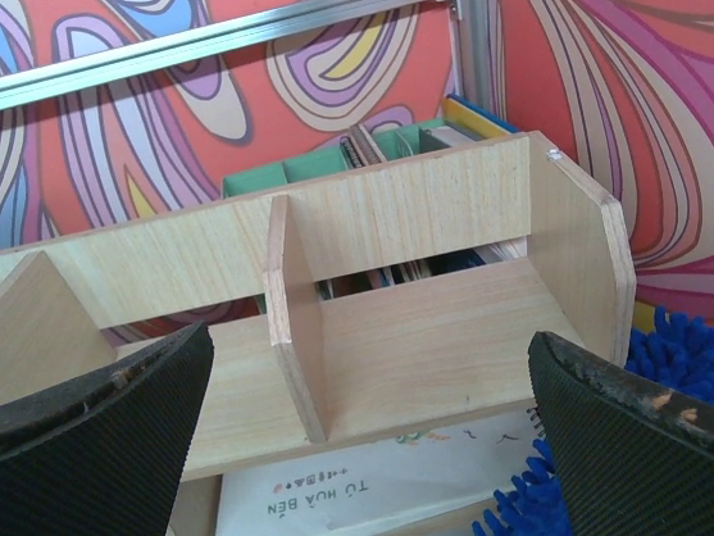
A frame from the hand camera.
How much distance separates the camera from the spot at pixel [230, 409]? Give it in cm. 35.9
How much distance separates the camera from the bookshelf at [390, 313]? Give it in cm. 40.6
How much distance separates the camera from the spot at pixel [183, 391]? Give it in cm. 13.0
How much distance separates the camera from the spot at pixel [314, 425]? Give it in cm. 30.7
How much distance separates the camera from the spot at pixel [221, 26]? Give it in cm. 56.4
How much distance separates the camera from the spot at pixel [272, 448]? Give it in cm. 32.3
